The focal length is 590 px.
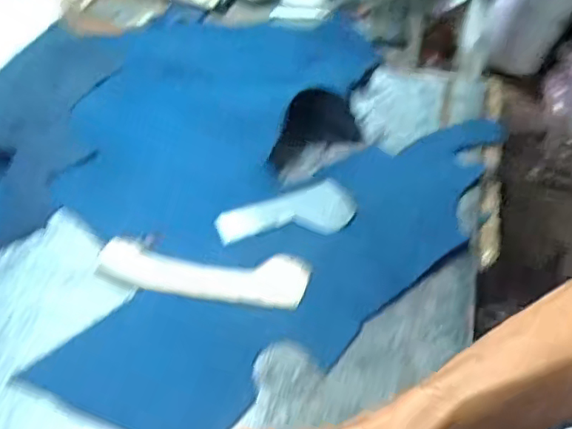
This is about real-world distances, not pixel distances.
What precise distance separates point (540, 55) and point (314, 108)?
1933 millimetres

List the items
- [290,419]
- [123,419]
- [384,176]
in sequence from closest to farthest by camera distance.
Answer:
[290,419] → [123,419] → [384,176]

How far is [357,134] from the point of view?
720mm

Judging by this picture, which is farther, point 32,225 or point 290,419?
point 32,225

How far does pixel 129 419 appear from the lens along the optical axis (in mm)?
539

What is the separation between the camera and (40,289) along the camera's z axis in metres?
0.59

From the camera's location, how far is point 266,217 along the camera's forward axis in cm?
63.6

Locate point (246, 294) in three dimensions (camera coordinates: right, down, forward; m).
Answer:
(-0.039, 0.078, 0.571)

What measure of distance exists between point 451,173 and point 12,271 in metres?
0.49

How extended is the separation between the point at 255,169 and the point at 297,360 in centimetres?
26.3

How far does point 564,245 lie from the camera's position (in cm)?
189.1

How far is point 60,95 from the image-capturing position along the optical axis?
74.7 cm

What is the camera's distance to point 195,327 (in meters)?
0.57

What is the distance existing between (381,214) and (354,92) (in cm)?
21.5

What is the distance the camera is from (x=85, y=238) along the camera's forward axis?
0.63 meters

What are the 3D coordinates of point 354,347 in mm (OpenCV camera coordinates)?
(61, 120, 533)

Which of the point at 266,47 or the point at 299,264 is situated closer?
the point at 299,264

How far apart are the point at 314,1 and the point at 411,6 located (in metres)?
0.20

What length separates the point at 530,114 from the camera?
2.30m

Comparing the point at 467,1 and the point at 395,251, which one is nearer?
the point at 395,251

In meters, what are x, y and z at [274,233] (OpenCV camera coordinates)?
(-0.012, 0.020, 0.619)

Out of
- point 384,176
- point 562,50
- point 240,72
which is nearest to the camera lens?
point 384,176

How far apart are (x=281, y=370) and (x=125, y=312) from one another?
164 mm
